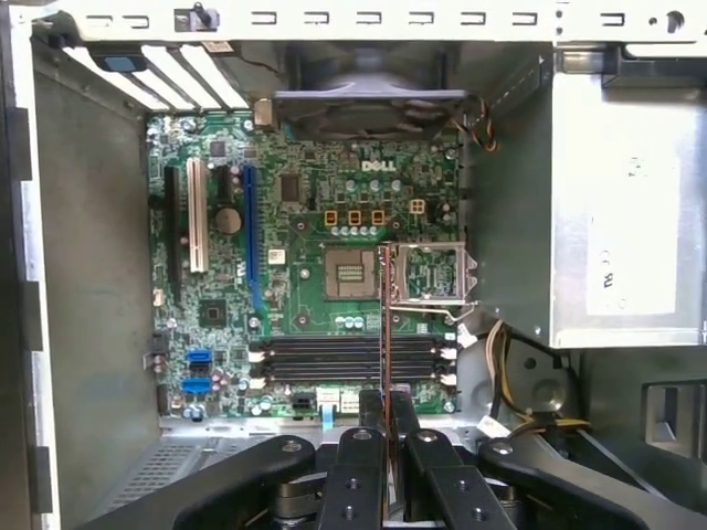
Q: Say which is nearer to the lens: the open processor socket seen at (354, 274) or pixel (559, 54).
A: The closer one is pixel (559, 54).
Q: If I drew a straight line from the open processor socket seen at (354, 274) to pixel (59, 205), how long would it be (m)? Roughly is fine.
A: About 0.20 meters apart.
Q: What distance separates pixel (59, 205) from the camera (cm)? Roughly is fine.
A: Maybe 24 centimeters.
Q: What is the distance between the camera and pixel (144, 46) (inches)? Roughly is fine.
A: Somewhere near 9 inches.
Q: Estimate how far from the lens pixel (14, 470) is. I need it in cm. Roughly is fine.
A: It's 20 centimeters away.
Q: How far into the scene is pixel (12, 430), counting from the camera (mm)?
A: 194 millimeters or so.
